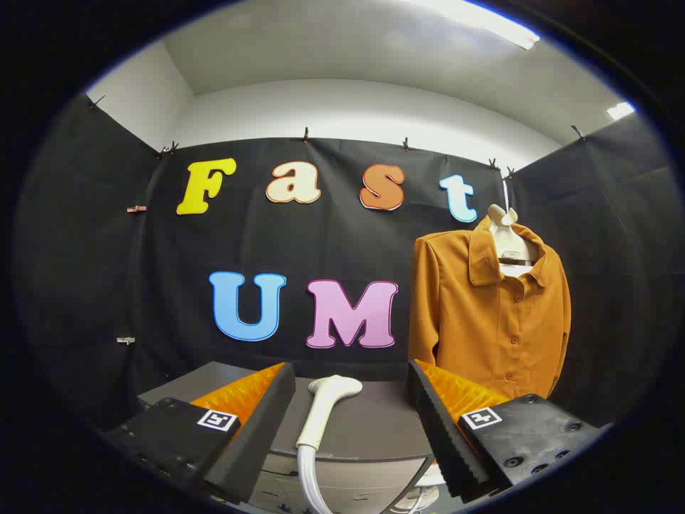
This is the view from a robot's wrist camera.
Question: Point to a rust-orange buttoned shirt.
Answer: (490, 314)

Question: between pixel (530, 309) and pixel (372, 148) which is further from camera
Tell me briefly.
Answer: pixel (372, 148)

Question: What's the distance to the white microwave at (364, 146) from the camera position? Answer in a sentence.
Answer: This image doesn't seem to have a white microwave in it.

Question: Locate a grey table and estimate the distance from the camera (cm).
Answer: (383, 421), 34.7 cm

